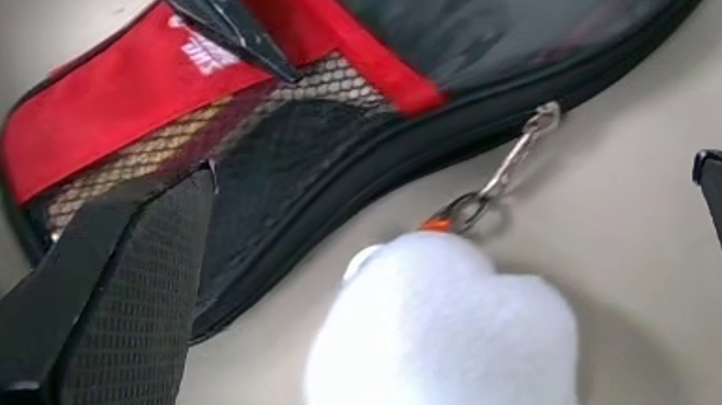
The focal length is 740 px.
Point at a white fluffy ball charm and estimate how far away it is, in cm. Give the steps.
Position in the image: (444, 357)
Opposite edges: (319, 332), (570, 309)
Apparent span = sqrt((570 - 319)**2 + (332 - 309)**2) = 252 px
Real span ~ 6.7 cm
Distance = focal length * real span / apparent span = 740 * 6.7 / 252 = 19.7 cm
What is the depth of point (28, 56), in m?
0.303
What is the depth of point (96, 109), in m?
0.247
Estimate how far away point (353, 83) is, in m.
0.222
